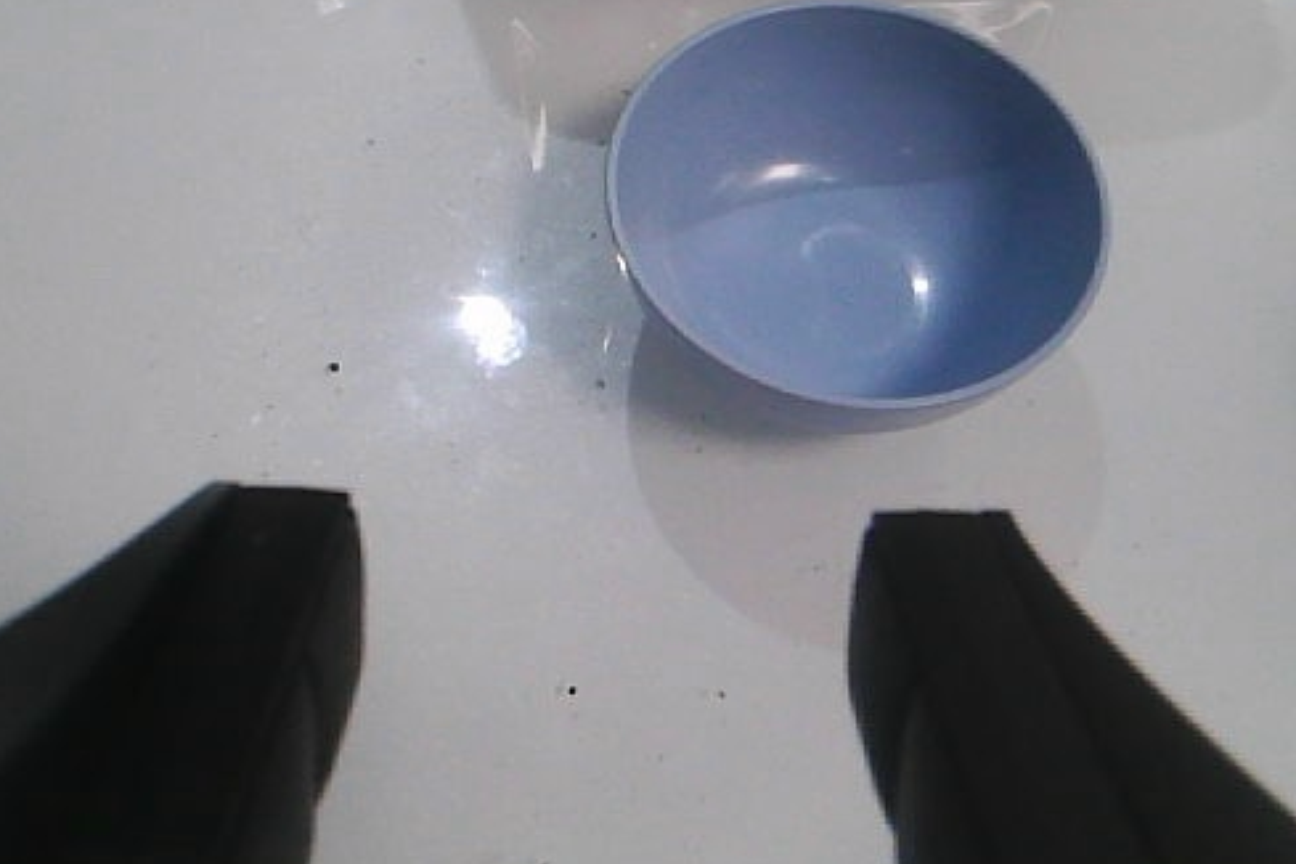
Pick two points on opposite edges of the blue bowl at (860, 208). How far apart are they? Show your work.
Real size ≈ 13.3 cm
Opposite edges: (625, 107), (1088, 306)
Size in pixels = √((1088 − 625)² + (306 − 107)²) = 504 px
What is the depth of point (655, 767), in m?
0.324
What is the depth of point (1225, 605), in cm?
34.8
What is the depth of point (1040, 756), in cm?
8.5
